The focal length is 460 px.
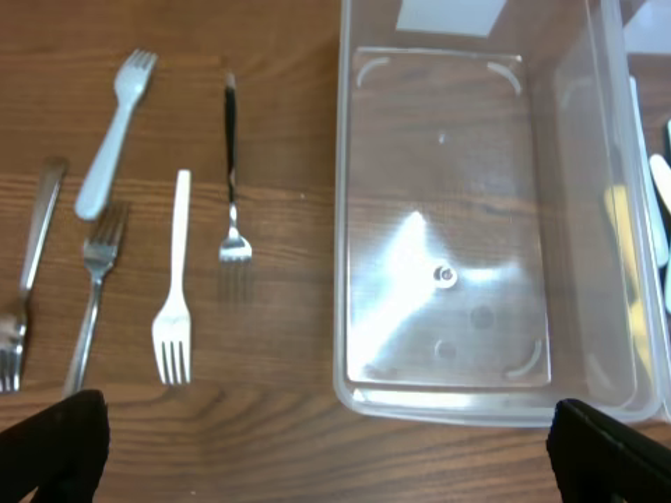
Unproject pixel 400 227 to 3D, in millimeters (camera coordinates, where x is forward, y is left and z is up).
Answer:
(369, -52, 20)

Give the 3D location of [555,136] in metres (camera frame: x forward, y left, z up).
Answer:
(0.392, -0.190, 0.100)

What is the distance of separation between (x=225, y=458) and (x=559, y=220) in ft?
1.05

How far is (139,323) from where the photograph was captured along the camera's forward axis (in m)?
0.34

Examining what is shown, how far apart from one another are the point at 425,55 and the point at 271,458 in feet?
1.18

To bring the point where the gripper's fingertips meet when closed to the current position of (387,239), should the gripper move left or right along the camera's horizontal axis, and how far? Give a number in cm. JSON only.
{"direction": "right", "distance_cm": 4.4}

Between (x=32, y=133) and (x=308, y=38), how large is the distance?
0.815 feet

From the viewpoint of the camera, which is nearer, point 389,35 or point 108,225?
point 108,225

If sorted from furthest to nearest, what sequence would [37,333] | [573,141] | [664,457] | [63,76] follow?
[63,76], [573,141], [37,333], [664,457]

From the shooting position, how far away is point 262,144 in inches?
14.97

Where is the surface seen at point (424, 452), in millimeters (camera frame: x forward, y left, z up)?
(328, -64, -145)

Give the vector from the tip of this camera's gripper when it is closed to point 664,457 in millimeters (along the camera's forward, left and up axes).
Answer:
(-27, -51, 3)

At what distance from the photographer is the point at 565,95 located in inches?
14.59

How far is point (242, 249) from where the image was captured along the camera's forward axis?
0.36 metres

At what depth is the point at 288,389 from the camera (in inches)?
13.14

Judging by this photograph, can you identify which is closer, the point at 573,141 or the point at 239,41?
the point at 573,141

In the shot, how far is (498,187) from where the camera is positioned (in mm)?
382

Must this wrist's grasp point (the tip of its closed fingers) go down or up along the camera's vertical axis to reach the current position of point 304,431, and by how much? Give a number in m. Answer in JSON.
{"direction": "down", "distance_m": 0.096}

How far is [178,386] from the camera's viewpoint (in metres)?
0.33

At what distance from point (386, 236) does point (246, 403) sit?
0.17m

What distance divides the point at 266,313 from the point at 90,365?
0.13 meters

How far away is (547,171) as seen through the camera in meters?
0.39

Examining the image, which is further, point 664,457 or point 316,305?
point 316,305

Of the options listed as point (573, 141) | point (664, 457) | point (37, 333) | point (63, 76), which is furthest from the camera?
point (63, 76)

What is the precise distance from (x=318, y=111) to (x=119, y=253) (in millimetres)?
200

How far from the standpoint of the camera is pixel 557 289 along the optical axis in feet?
1.19

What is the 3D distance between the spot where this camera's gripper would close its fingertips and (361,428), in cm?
25.3
